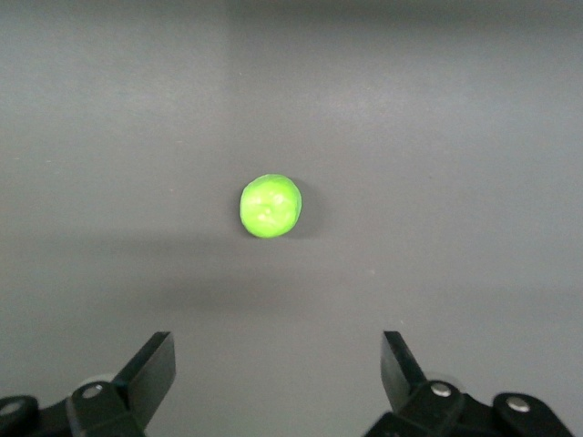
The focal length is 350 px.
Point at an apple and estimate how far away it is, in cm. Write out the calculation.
Pixel: (271, 206)
Edge pixels: (271, 174), (271, 238)
Span in pixels = 238 - 174 = 64 px
True span ≈ 7.3 cm
Distance from the camera = focal length × true span / span in pixels = 350 × 7.3 / 64 = 39.9 cm
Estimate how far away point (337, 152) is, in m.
0.44
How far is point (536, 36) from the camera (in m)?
0.41
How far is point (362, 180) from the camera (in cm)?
44.8
